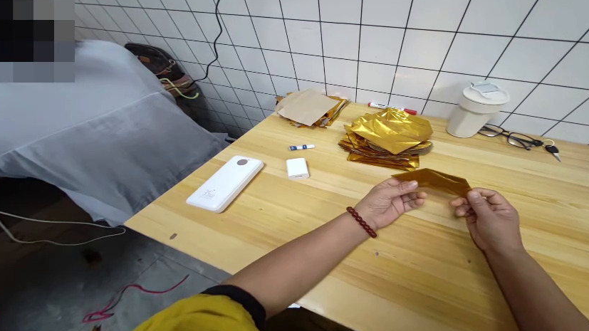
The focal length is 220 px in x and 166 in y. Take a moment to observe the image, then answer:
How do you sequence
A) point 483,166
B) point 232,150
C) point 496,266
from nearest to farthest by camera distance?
point 496,266 < point 483,166 < point 232,150

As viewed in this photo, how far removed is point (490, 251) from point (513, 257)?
2.9 centimetres

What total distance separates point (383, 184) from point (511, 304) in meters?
0.26

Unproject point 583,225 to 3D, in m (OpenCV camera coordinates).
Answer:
(0.499, 0.143, 0.309)

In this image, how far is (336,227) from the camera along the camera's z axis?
0.35 m

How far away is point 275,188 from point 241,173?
0.07m

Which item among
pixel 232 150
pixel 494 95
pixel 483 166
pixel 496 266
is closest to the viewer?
pixel 496 266

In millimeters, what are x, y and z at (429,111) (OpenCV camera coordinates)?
(378, -199, 557)

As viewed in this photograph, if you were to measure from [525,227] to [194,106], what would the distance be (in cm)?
132.3

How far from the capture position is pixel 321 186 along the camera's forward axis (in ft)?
1.49

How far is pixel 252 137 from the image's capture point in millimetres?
586

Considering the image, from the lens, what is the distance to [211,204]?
439 millimetres

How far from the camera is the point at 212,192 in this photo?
45.2 cm

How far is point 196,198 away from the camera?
1.482ft

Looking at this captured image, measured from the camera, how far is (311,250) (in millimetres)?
324

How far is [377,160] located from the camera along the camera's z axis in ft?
1.56

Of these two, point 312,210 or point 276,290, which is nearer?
point 276,290

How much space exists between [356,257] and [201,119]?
1.23m

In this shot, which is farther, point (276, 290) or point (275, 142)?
point (275, 142)

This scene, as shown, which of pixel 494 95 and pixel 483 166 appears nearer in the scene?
pixel 494 95

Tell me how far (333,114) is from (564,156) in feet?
1.88

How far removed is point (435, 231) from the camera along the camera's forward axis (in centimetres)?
34.8

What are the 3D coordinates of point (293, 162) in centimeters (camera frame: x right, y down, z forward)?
(0.0, -0.8, 48.4)
